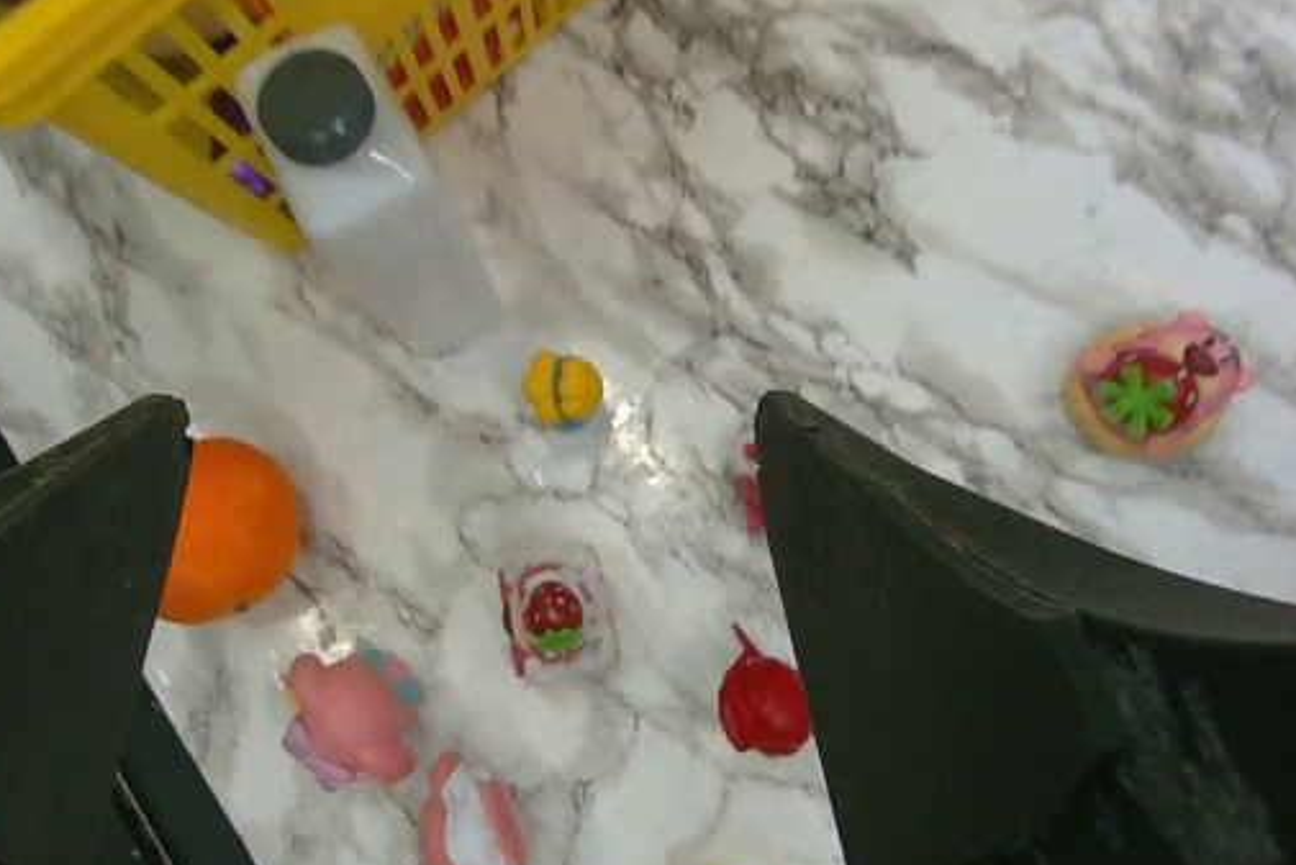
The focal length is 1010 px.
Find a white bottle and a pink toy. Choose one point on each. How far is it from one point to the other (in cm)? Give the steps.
White bottle: at (355, 170), depth ≈ 31.6 cm
Pink toy: at (355, 704), depth ≈ 37.6 cm
Gap in the image plane ≈ 19.3 cm
Depth gap = 37.6 − 31.6 = 6.0 cm
Total distance = √(gap in the image plane² + depth gap²) = √(19.3² + 6.0²) = 20.2 cm
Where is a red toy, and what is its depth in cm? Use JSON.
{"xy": [760, 696], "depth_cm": 36.0}
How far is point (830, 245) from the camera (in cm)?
45.7
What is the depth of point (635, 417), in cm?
44.5
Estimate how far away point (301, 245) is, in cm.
48.5
